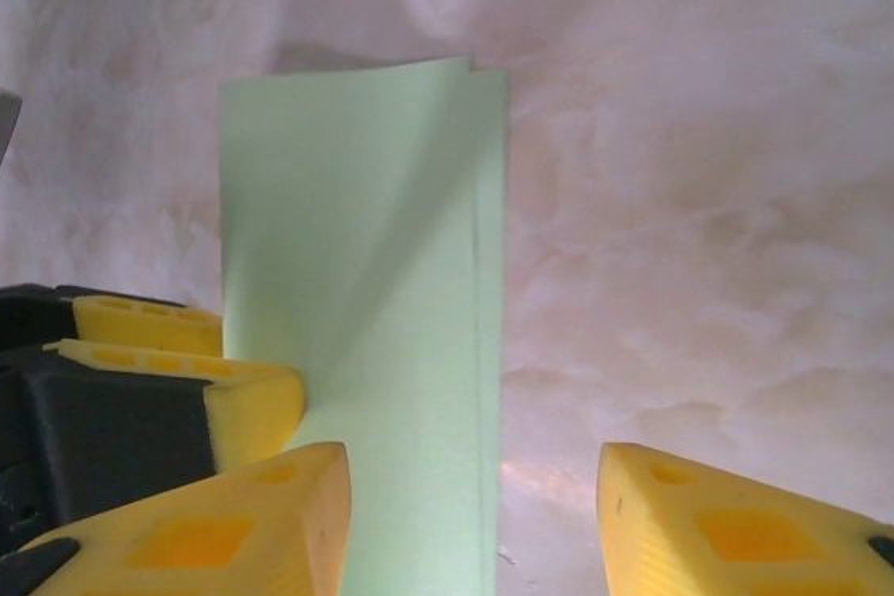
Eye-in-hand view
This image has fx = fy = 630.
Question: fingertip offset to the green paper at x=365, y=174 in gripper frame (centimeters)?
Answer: 3 left, 1 up and 11 forward

